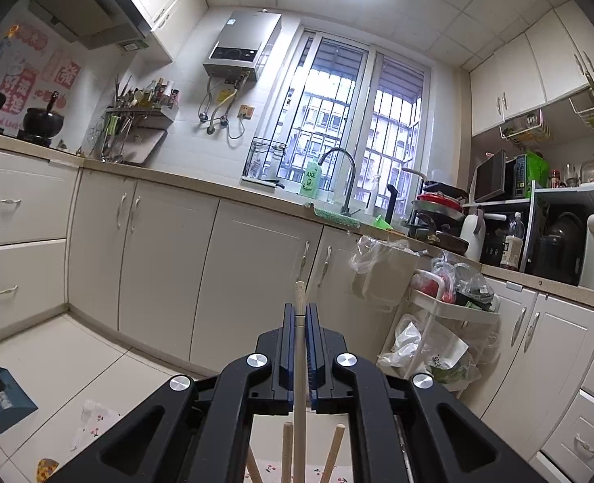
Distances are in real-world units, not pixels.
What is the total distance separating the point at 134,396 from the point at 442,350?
106.7 cm

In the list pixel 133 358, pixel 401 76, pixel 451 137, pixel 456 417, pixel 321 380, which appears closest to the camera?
pixel 456 417

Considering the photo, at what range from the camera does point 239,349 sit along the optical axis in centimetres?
87.8

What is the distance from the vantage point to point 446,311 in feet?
2.004

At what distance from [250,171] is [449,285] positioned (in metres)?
1.187

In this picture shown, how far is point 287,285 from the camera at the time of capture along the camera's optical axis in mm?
859

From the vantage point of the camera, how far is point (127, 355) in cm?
82.5

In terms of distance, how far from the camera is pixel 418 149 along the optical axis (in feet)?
4.955

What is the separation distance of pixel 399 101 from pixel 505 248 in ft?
4.284

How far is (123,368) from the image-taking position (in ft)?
2.417

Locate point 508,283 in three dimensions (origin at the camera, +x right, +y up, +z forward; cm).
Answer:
(82.5, -15.5, 69.8)

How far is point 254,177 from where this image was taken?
141.3 cm

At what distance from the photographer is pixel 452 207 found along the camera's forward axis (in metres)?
1.082

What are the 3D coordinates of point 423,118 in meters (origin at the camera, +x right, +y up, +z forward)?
(0.934, 0.915, 1.504)

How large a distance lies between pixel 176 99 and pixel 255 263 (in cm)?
124.2

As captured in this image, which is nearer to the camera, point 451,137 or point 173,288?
point 173,288

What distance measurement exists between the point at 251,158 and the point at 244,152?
59mm

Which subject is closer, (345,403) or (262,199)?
(345,403)

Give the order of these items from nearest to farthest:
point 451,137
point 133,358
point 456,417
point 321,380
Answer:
point 456,417 → point 321,380 → point 133,358 → point 451,137

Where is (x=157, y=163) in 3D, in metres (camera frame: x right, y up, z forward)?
(-0.860, 0.486, 1.317)

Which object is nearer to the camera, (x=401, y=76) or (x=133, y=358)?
(x=133, y=358)

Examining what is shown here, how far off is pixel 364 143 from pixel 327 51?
836 millimetres

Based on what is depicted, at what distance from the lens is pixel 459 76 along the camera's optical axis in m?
1.320
